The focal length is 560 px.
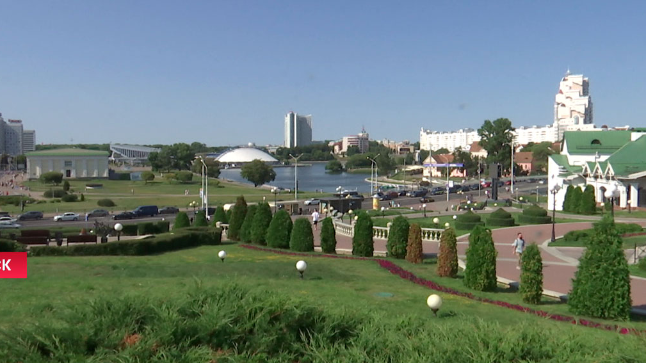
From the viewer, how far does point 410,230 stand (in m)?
20.2

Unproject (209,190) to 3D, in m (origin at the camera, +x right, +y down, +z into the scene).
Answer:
(-15.75, 1.26, 77.93)

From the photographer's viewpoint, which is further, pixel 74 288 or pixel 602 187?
pixel 602 187

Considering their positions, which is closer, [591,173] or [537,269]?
[537,269]

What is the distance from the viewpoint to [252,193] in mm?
73466

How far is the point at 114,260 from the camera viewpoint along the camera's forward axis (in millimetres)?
19846

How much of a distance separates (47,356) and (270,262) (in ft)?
43.5

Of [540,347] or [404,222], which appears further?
[404,222]

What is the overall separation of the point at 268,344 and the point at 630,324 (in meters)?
8.57

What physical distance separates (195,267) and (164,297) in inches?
409

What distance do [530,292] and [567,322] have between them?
1996 mm

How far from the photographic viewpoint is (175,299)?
7089mm

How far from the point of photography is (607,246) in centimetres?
1188

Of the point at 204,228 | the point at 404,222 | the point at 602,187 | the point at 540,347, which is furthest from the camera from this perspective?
the point at 602,187

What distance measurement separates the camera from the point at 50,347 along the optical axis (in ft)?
19.4

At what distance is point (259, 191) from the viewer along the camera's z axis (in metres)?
77.5

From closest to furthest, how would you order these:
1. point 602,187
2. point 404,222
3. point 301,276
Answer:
point 301,276, point 404,222, point 602,187

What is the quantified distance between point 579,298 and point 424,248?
12779 mm

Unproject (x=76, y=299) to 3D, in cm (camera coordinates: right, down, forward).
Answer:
(-398, 190, 909)

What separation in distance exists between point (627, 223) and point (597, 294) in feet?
70.9

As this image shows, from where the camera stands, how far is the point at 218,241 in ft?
85.3

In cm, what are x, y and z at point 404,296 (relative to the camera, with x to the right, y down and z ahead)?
(198, 280, 1357)

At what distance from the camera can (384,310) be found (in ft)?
33.0
